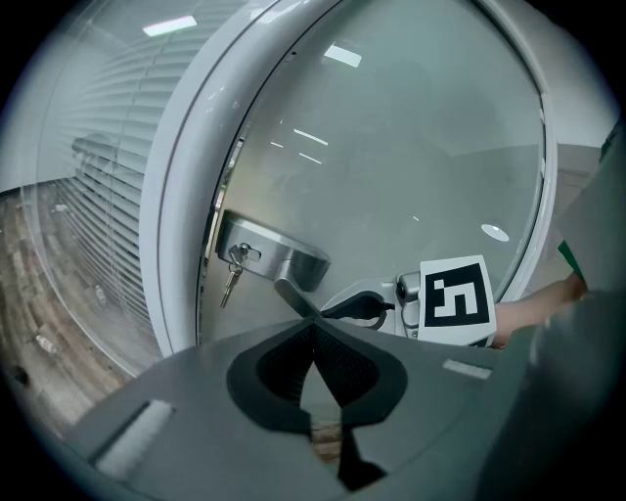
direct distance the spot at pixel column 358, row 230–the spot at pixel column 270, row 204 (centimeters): 10.2
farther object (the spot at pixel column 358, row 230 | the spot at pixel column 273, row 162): spot at pixel column 358, row 230
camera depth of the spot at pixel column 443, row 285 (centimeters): 10.5
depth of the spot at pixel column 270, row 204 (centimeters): 14.8
